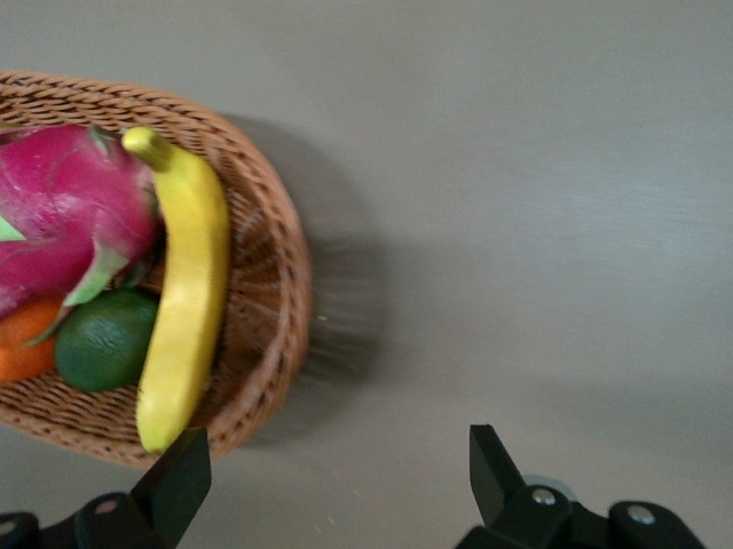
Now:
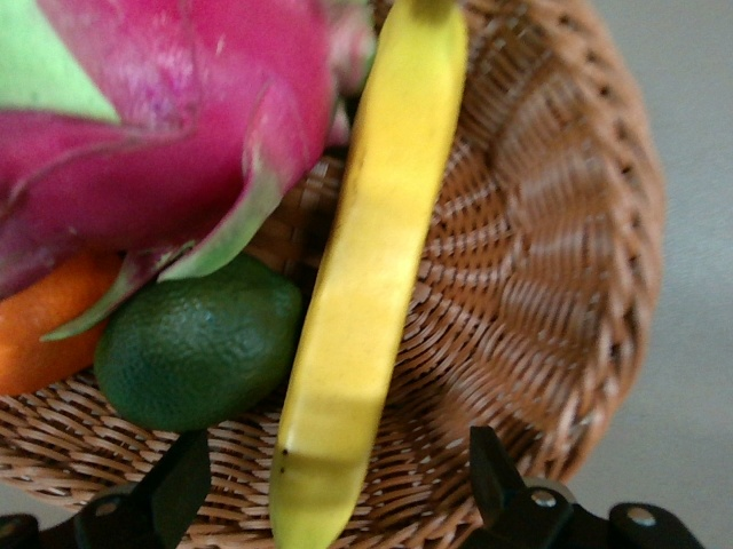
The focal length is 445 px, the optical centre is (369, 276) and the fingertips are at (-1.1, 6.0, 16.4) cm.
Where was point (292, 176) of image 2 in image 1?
[127, 247]
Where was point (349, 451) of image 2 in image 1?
[175, 386]
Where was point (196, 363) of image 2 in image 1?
[95, 349]
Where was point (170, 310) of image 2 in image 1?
[80, 323]
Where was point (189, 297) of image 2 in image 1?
[89, 315]
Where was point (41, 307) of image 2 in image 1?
[20, 328]
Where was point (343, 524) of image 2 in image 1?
[174, 426]
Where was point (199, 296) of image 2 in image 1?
[94, 314]
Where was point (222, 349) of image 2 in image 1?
[107, 340]
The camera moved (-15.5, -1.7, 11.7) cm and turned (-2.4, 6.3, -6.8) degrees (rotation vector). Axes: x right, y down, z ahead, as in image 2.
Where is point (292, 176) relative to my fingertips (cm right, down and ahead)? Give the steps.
Match in image 1: (127, 247)
Lens distortion: small
Without the rotation = (127, 247) rotated by (2.4, -6.3, 6.8) degrees = (65, 192)
Shift in x = 65 - 292 = -227 px
Pixels from centre = 65 - 369 = -304 px
Depth = (focal length * move right - pixels from centre * move ahead) / shift = (445 * (-15.5) - (-304) * 11.7) / (-227) = (-6897.5 - (-3556.8)) / (-227) = -3340.7 / (-227) = 14.7 cm
Right of the camera = (x - centre x) * depth / focal length = (292 - 369) * 14.7 / 445 = -2.5 cm
Down from the camera = (y - centre y) * depth / focal length = (176 - 276) * 14.7 / 445 = -3.3 cm
Offset = (right, down, depth) - fingertips = (-2.5, -3.3, 14.7) - (-1.1, 6.0, 16.4) = (-1.4, -9.3, -1.7) cm
Between the fingers? no
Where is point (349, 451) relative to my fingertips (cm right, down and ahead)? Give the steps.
Match in image 1: (175, 386)
Lens distortion: small
Without the rotation = (175, 386) rotated by (2.4, -6.3, 6.8) degrees = (104, 344)
Shift in x = 104 - 349 = -245 px
Pixels from centre = 104 - 369 = -265 px
Depth = (focal length * move right - pixels from centre * move ahead) / shift = (445 * (-15.5) - (-265) * 11.7) / (-245) = (-6897.5 - (-3100.5)) / (-245) = -3797 / (-245) = 15.5 cm
Right of the camera = (x - centre x) * depth / focal length = (349 - 369) * 15.5 / 445 = -0.7 cm
Down from the camera = (y - centre y) * depth / focal length = (451 - 276) * 15.5 / 445 = 6.1 cm
Offset = (right, down, depth) - fingertips = (-0.7, 6.1, 15.5) - (-1.1, 6.0, 16.4) = (0.4, 0.1, -0.9) cm
Between the fingers? yes
